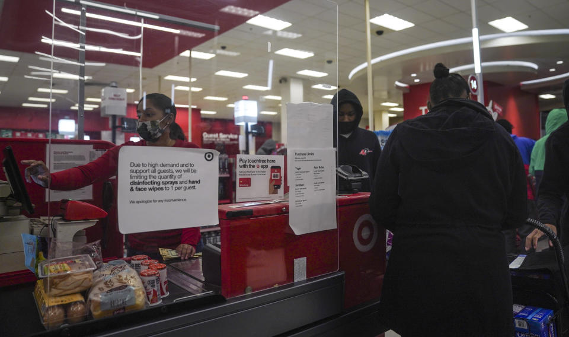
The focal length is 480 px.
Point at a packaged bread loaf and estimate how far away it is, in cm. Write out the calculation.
Location: (115, 291)
Edges: (88, 306), (139, 277)
Apparent size = sqrt((139 - 88)^2 + (306 - 277)^2) = 59 px
Actual size ≈ 16.3 cm
Distance = focal length * actual size / apparent size = 480 * 16.3 / 59 = 132.6 cm
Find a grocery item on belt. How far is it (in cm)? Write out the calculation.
Location: (66, 274)
Edges: (40, 278), (96, 267)
Apparent size = sqrt((96 - 40)^2 + (278 - 267)^2) = 57 px
Actual size ≈ 15.5 cm
Distance = focal length * actual size / apparent size = 480 * 15.5 / 57 = 130.5 cm
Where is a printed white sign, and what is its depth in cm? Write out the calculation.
Location: (166, 188)
Edges: (118, 193), (217, 183)
Apparent size = sqrt((217 - 118)^2 + (193 - 183)^2) = 100 px
Actual size ≈ 29.0 cm
Distance = focal length * actual size / apparent size = 480 * 29.0 / 100 = 139.2 cm
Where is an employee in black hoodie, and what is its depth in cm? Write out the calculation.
Location: (354, 135)
Edges: (339, 91), (369, 190)
Apparent size = sqrt((369 - 339)^2 + (190 - 91)^2) = 103 px
Actual size ≈ 67.2 cm
Distance = focal length * actual size / apparent size = 480 * 67.2 / 103 = 313.2 cm
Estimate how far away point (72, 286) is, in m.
1.315
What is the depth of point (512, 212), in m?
1.848
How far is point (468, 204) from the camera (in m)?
1.735
